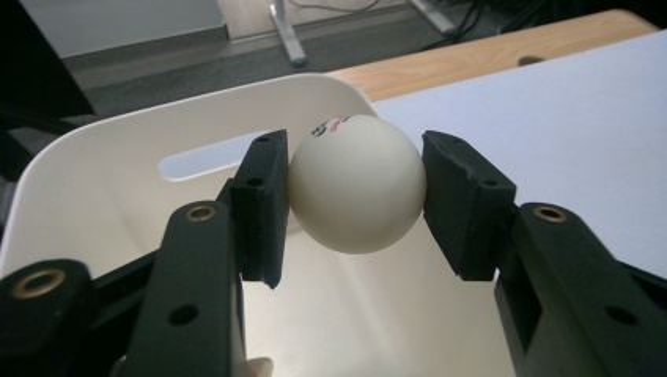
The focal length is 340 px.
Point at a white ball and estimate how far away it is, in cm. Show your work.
Location: (357, 184)
Edges: (357, 115), (357, 253)
Size in the image = 253 - 115 = 138 px
Actual size: about 4.3 cm
Distance from the camera = focal length * actual size / size in the image = 340 * 4.3 / 138 = 10.6 cm
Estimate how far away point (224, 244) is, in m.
0.07
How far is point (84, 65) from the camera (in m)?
1.59
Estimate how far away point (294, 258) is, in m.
0.30
